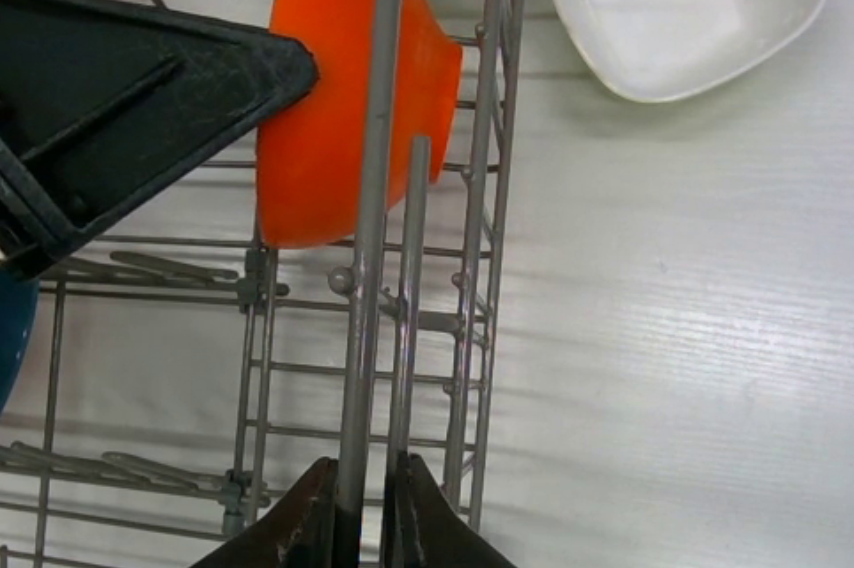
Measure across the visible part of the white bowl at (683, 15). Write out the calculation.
Actual size ≈ 9.8 cm
Edges: (566, 28), (808, 28)
Size in the image = 808 − 566 = 242 px
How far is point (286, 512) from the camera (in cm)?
10.9
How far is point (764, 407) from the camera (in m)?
0.33
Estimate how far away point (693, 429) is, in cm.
33.3
